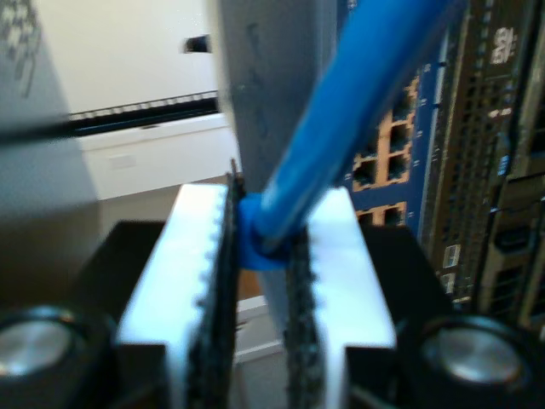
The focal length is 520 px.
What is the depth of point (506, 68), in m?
0.203
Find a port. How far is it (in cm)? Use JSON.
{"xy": [364, 175], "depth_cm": 22.9}
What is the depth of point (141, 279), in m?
0.075
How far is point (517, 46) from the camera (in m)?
0.198
